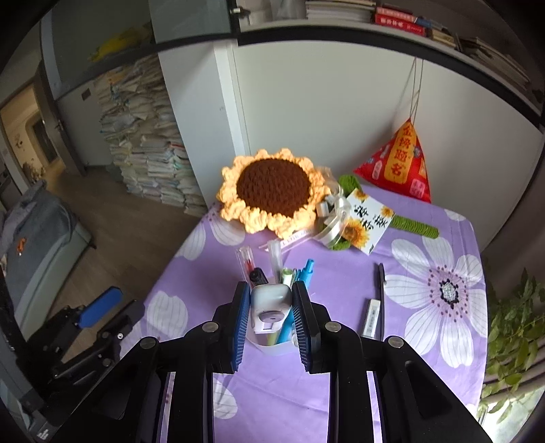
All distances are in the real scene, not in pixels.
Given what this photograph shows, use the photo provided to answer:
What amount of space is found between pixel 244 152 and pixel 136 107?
654 mm

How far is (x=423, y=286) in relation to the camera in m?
0.266

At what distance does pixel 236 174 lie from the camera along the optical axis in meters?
0.389

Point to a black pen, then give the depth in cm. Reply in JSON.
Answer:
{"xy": [382, 296], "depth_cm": 26.2}

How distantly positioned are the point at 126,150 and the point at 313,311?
4.756 feet

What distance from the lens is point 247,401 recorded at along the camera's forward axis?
0.645 feet

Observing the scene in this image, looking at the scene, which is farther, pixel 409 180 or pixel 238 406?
pixel 409 180

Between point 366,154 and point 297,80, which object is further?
point 366,154

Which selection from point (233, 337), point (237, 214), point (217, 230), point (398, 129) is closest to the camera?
point (233, 337)

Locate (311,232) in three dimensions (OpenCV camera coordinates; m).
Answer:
(0.066, -0.001, 0.333)

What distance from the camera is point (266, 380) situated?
214 millimetres

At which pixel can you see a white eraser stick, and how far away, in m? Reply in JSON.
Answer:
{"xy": [371, 317], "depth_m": 0.244}

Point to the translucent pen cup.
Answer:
[274,349]

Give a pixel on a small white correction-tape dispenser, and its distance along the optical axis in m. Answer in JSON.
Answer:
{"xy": [270, 308], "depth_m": 0.117}

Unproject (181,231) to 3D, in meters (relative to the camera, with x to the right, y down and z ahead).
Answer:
(-0.501, -0.006, 1.110)

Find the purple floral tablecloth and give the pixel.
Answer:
[425,357]

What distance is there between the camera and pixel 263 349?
0.788 feet

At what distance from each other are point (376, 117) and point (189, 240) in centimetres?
55.8

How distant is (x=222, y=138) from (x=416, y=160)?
58.4 centimetres

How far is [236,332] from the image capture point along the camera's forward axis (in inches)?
3.07

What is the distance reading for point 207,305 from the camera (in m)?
0.288
